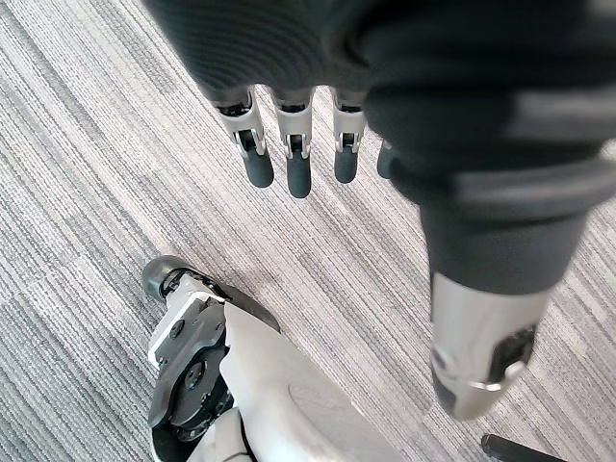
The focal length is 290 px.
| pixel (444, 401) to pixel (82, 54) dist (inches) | 25 |
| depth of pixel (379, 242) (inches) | 19 |
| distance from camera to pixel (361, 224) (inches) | 19 |
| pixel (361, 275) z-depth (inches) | 18 |
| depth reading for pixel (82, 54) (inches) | 17 |
